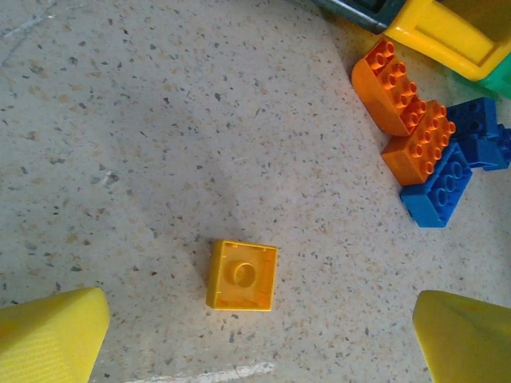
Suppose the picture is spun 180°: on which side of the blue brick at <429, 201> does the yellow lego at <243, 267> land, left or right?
right
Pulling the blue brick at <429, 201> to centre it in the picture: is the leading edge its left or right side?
left
